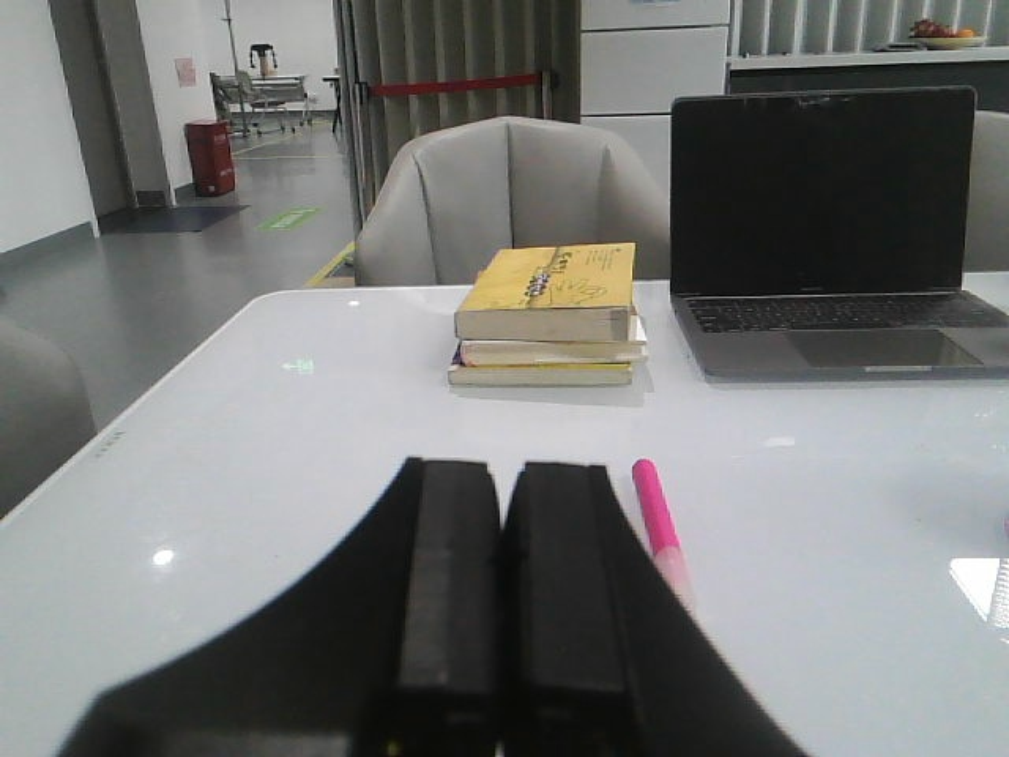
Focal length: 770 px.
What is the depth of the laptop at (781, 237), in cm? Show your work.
Actual size ≈ 29.7 cm
Edges: (671, 242), (963, 231)
Size in pixels = √((963 − 671)² + (242 − 231)²) = 292 px
Distance from the camera = focal length × actual size ÷ size in pixels = 770 × 29.7 ÷ 292 = 78.3 cm
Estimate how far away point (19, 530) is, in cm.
48.0
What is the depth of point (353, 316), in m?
0.844
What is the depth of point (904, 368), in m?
0.632
